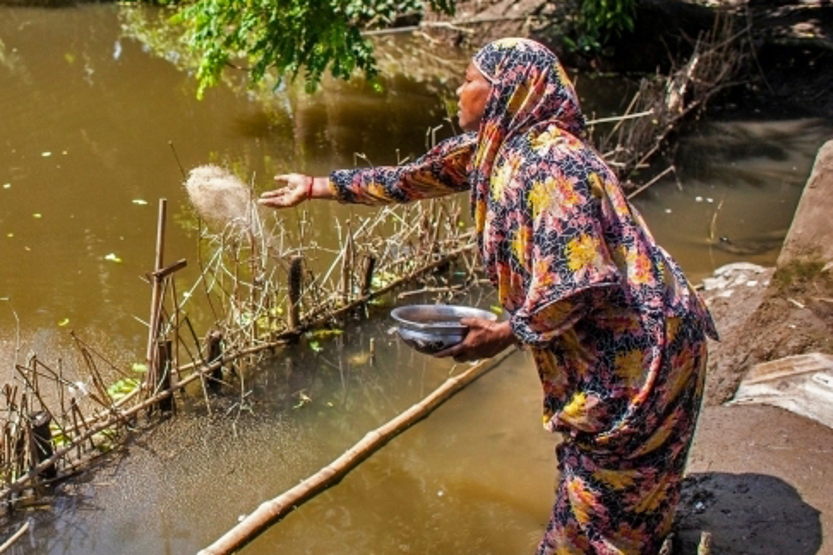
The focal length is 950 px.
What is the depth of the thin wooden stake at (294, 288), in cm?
501.6
